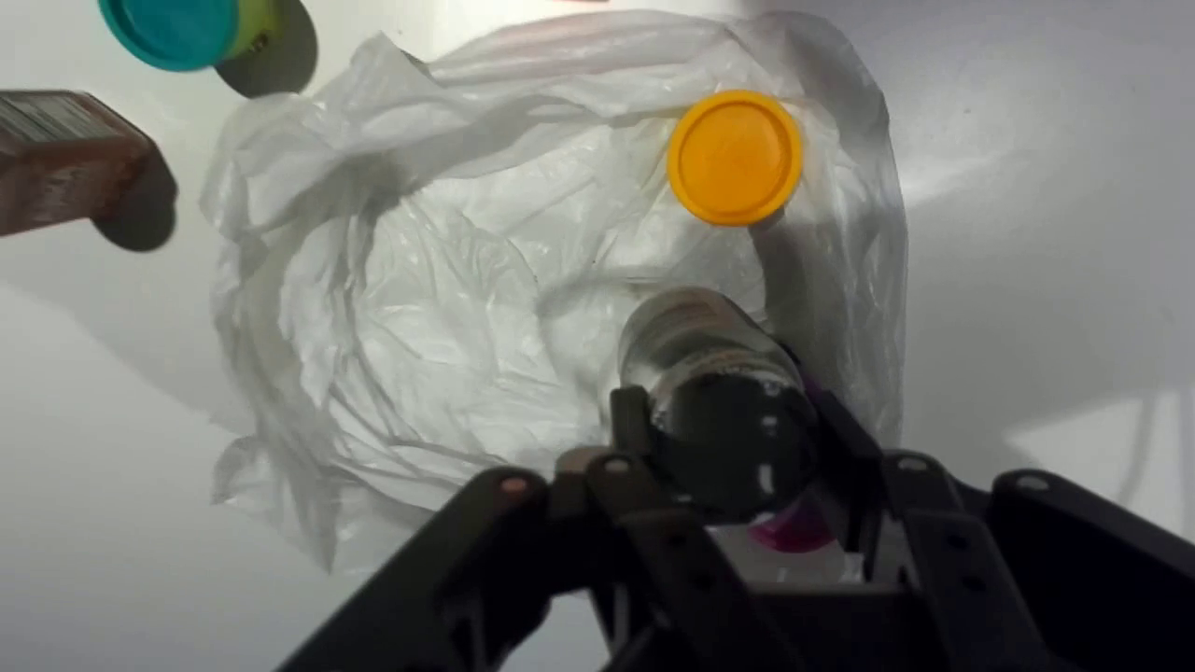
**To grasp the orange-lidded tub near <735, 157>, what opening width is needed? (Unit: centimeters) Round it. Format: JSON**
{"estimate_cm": 5}

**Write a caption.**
A robotic gripper at work above a crumpled bag on a white surface.

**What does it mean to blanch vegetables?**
Boil briefly, then chill in ice water.

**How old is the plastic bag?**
I can't tell the bag's age from a photo.

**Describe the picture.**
A black gripper holds a clear, dark-ended object over a crumpled white plastic bag, with colourful lidded tubs and a reddish-brown box nearby on a white surface.

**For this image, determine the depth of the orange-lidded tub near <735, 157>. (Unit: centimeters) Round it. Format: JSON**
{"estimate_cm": 27}

